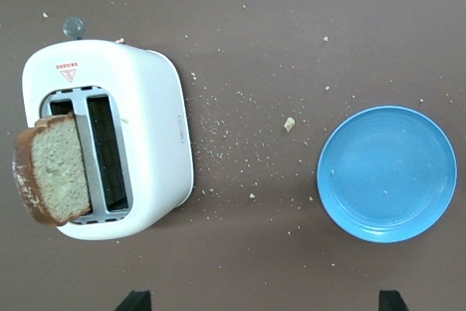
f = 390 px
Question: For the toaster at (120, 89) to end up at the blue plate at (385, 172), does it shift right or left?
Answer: right

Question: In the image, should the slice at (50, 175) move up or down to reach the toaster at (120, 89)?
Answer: up

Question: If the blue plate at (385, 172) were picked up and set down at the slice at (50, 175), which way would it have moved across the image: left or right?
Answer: left

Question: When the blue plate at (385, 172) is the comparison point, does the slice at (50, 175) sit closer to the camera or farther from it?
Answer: closer

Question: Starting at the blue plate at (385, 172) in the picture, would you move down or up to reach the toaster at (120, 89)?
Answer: up

